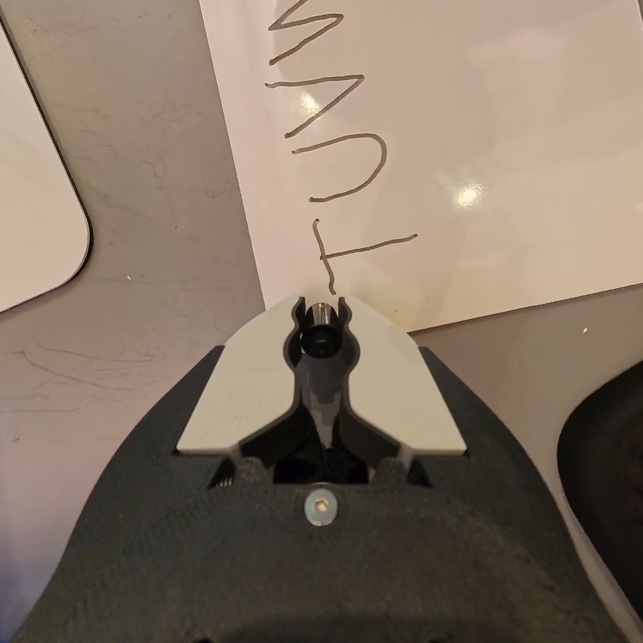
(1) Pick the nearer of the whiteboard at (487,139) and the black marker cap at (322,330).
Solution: Of the whiteboard at (487,139) and the black marker cap at (322,330), the lower depth value goes to the black marker cap.
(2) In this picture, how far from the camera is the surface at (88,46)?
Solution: Seen from the camera, the surface at (88,46) lies at a depth of 14.9 centimetres.
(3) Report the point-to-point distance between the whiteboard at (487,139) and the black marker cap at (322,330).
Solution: The whiteboard at (487,139) and the black marker cap at (322,330) are 14.0 centimetres apart.
